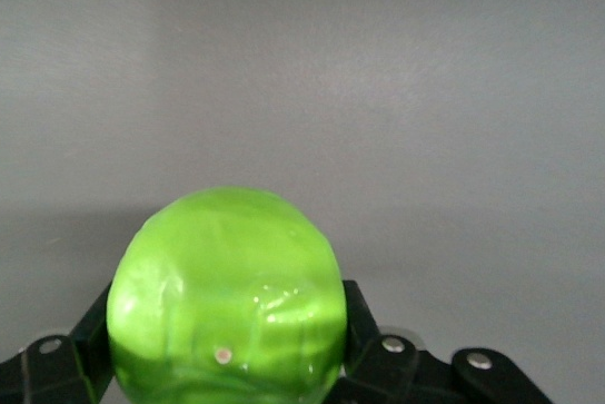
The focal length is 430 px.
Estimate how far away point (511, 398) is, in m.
0.089
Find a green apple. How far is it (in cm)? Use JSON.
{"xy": [226, 307], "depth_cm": 11.9}
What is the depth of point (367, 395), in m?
0.086
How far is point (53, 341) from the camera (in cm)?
11.4
